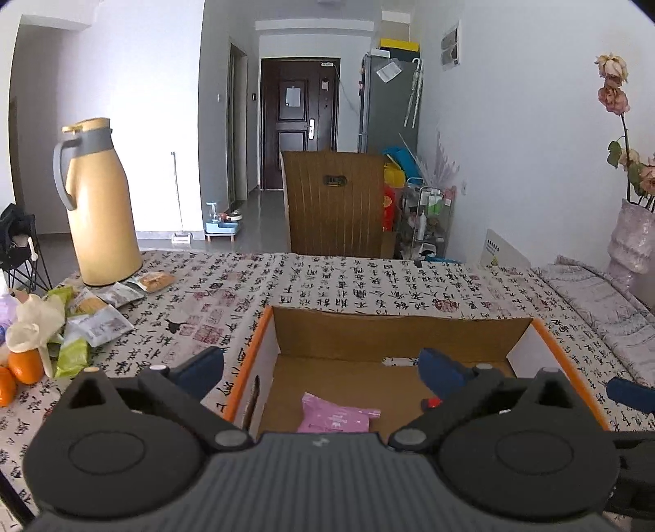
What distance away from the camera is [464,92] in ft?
5.172

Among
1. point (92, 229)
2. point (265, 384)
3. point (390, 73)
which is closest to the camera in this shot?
point (265, 384)

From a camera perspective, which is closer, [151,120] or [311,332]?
[311,332]

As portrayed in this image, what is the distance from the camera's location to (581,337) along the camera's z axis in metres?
0.374

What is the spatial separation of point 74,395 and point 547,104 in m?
1.417

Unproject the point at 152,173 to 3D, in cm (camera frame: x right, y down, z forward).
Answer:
(-155.3, -92.1, 239.9)

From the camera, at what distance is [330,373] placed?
1.096 feet

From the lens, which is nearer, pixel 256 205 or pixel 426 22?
pixel 426 22

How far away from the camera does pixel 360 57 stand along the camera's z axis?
3644mm

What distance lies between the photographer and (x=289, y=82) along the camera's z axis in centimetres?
389.7

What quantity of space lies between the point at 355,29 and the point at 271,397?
15.183 ft

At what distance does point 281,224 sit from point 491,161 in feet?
7.126

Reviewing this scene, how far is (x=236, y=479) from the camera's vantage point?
4.5 cm

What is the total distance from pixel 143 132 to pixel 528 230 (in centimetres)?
295.6

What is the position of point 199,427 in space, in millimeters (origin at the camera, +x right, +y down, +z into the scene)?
(-28, 36, 61)

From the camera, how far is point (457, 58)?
155.1cm

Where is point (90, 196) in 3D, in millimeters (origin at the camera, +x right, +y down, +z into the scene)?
(-402, -135, 408)

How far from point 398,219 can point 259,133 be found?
324.5 centimetres

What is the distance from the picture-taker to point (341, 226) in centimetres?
114.1

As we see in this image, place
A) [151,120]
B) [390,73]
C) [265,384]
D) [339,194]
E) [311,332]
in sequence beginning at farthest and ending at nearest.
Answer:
[390,73] → [151,120] → [339,194] → [311,332] → [265,384]

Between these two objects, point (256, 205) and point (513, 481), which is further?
point (256, 205)

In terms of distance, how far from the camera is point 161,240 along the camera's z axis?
8.612ft

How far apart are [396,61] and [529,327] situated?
2929 millimetres
